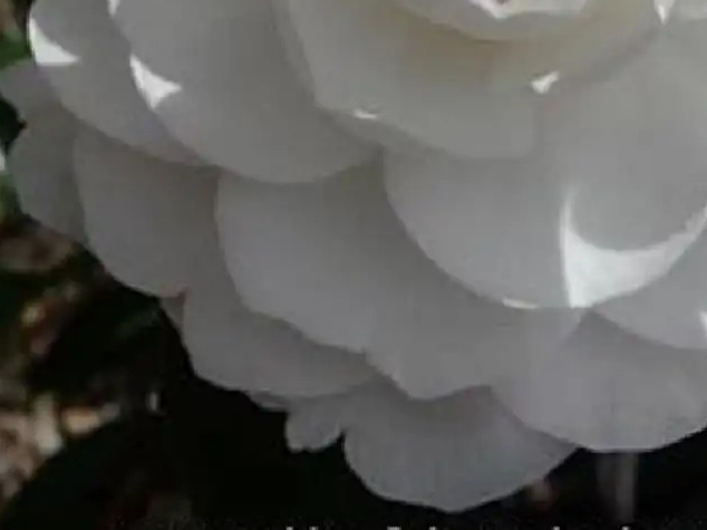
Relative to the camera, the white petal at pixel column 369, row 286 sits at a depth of 0.328 m.
